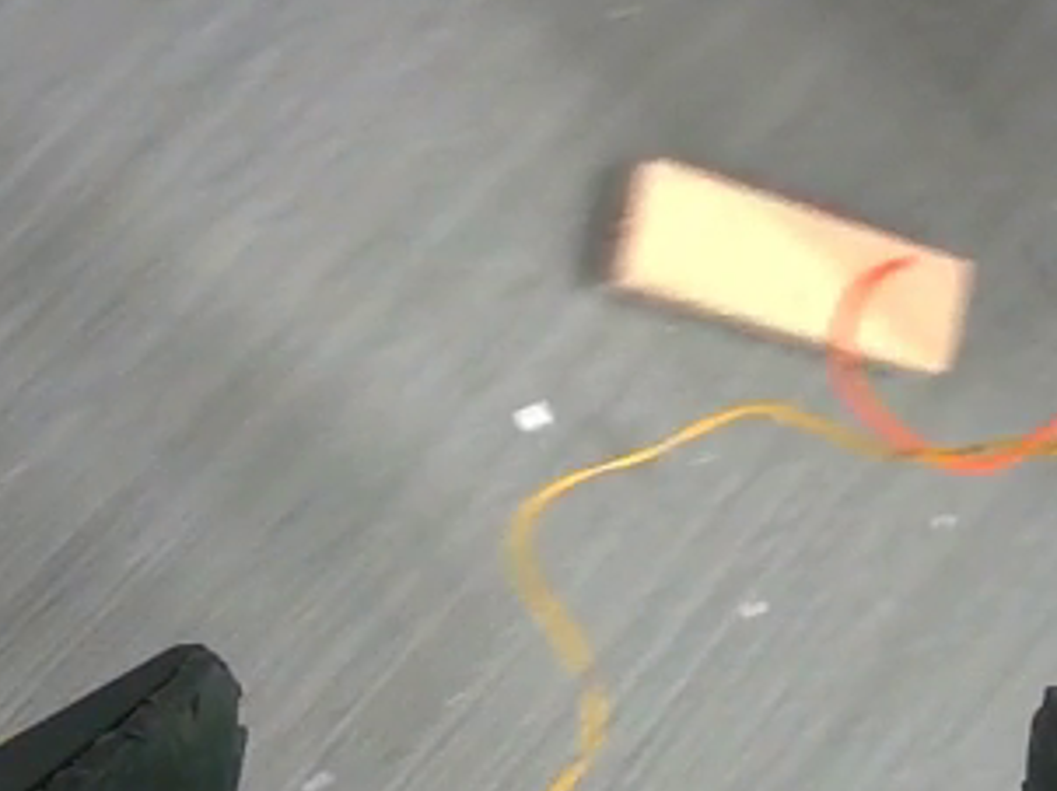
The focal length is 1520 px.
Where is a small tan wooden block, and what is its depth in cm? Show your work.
Position in the image: (747, 257)
Opposite edges: (776, 331), (811, 206)
Size in the image = √((811 - 776)² + (331 - 206)²) = 130 px
True size ≈ 2.6 cm
Distance = focal length · true size / size in the image = 1520 · 2.6 / 130 = 30.4 cm
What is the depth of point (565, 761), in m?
0.304
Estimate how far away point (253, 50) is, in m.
0.271
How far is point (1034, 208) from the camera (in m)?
0.339
